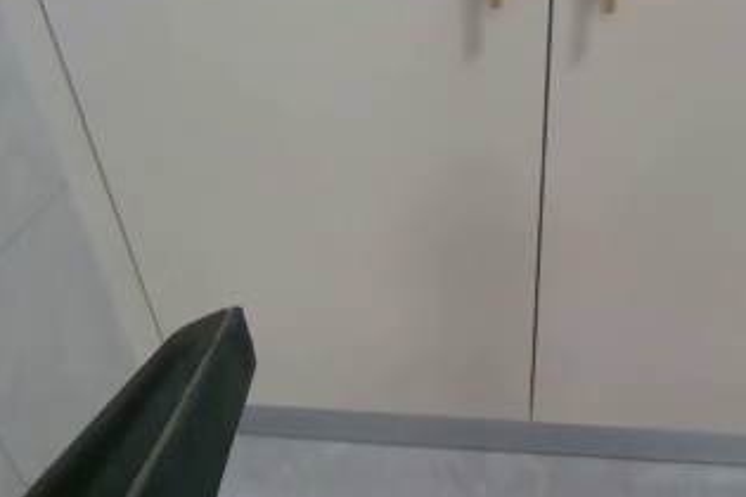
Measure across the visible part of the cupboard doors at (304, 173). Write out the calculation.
Real size ≈ 39.7 cm
Endpoints: (105, 173), (538, 173)
Size in the image = 538 - 105 = 433 px
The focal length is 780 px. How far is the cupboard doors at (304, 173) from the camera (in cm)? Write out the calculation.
Depth = focal length · real size / size in the image = 780 · 39.7 / 433 = 71.5 cm
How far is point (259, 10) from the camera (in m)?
0.598
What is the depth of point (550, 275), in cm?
75.2
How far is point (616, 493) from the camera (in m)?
0.965
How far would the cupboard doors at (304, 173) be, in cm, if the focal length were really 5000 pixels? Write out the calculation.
Depth = focal length · real size / size in the image = 5000 · 39.7 / 433 = 458.4 cm
